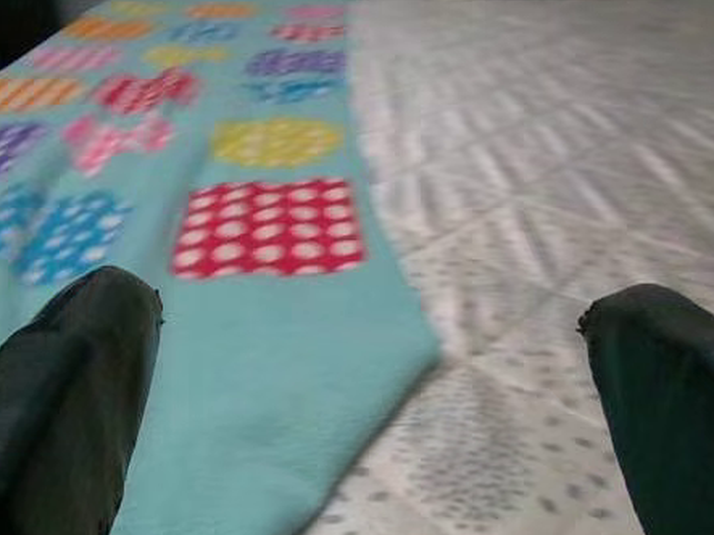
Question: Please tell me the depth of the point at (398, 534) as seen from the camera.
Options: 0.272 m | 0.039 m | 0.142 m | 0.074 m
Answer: 0.272 m

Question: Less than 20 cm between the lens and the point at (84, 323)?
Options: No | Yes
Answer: Yes

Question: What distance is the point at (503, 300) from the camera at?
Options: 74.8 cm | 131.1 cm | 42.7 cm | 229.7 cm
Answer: 42.7 cm

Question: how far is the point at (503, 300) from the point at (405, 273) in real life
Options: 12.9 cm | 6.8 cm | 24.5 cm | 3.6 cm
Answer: 6.8 cm

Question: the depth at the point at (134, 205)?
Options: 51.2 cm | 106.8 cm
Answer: 51.2 cm

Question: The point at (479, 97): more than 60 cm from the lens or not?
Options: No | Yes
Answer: Yes

